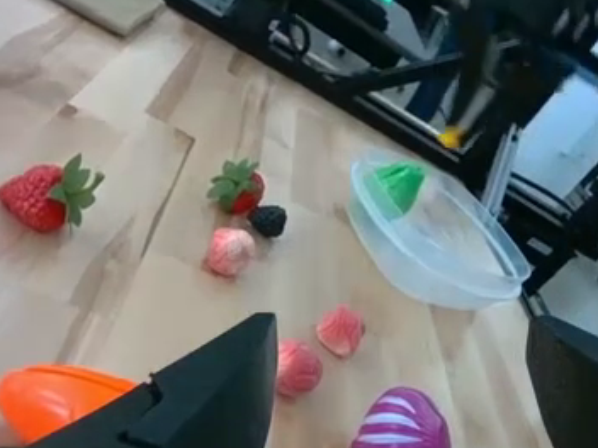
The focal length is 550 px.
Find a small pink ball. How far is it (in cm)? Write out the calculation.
Pixel: (299, 377)
Endpoints: (299, 341), (299, 394)
Span in the image = 394 - 341 = 53 px
Actual span ≈ 2.8 cm
Depth = focal length × actual span / span in the image = 550 × 2.8 / 53 = 29.1 cm
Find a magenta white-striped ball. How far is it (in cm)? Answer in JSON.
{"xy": [401, 447], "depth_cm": 26.3}
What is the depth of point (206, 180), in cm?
39.7
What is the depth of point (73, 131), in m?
0.346
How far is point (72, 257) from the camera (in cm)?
27.6
